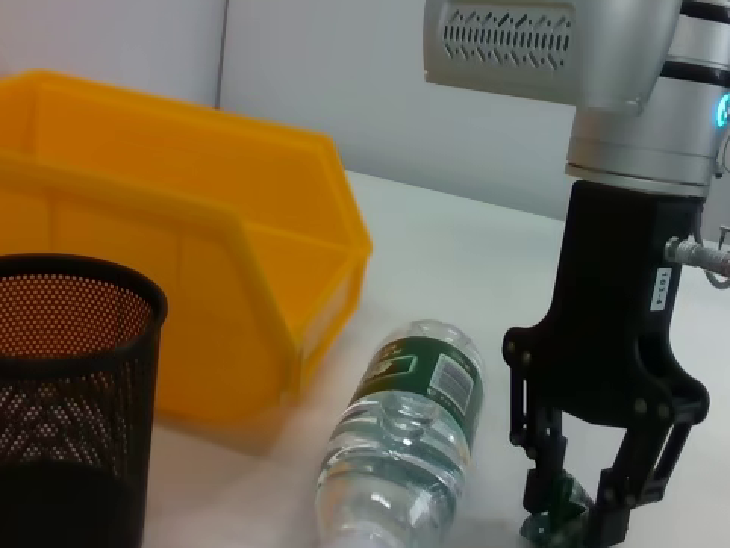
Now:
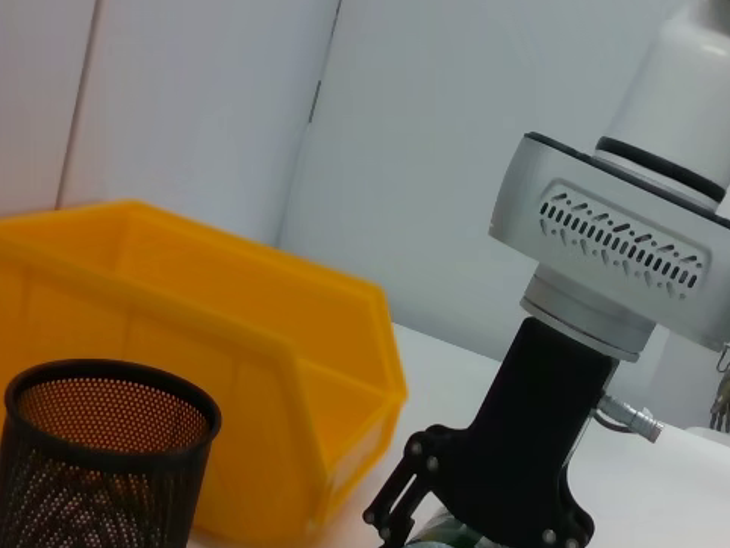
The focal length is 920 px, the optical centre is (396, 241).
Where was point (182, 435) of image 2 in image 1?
[128, 325]
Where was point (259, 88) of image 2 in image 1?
out of view
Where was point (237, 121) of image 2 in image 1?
out of view
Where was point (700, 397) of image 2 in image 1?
hidden
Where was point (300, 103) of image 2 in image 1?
out of view
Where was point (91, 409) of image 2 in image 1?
[22, 309]
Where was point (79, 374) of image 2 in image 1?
[0, 274]
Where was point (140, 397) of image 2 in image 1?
[74, 290]
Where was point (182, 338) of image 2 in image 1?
[114, 219]
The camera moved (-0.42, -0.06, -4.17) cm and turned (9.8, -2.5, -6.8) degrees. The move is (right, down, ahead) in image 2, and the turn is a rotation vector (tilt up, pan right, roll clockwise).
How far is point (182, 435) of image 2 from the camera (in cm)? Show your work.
Match in image 1: (128, 325)
Lens distortion: small
Corrected for the turn = (128, 325) rotated by (-9.8, 2.5, 6.8) degrees = (147, 454)
Disparity in x = 147 - 182 = -35 px
Pixels from centre = 147 - 396 = -249 px
Depth = (focal length * move right - pixels from centre * move ahead) / disparity = (920 * (-0.42) - (-249) * (-4.17)) / (-35) = (-386.4 - 1038.33) / (-35) = -1424.73 / (-35) = 40.7 cm
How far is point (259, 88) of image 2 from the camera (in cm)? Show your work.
Match in image 1: out of view, so can't triangulate
Estimated depth: about 77.9 cm
